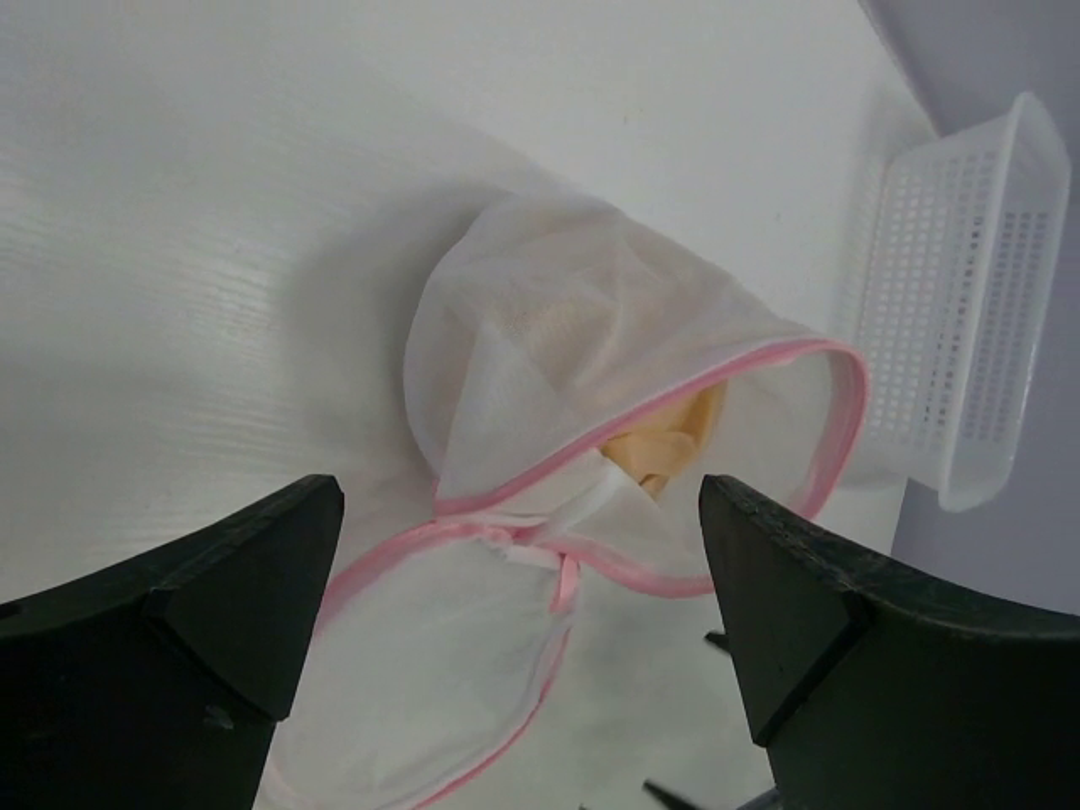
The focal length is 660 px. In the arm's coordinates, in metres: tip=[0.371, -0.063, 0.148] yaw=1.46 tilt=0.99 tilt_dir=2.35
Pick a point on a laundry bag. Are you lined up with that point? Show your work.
Laundry bag: pixel (594, 370)
Where the gripper would land if lowered straight down: (277, 411)
Error right in the image ≈ 0.078 m
Error up in the image ≈ 0.016 m
Image right, in the arm's axes = (cos(yaw), sin(yaw)) = (cos(1.46), sin(1.46)) = (0.111, 0.994)
Image up, in the arm's axes = (-sin(yaw), cos(yaw)) = (-0.994, 0.111)
Move = error right × image right + error up × image up = 0.078 × (0.111, 0.994) + 0.016 × (-0.994, 0.111) = (-0.007, 0.079) m
Target = tip + move = (0.371, -0.063) + (-0.007, 0.079) = (0.364, 0.016) m
Length of the move = √((-0.007)² + 0.079²) = 0.079 m
Lined up (within 0.02 m)? 0.079 ≥ 0.02, so no
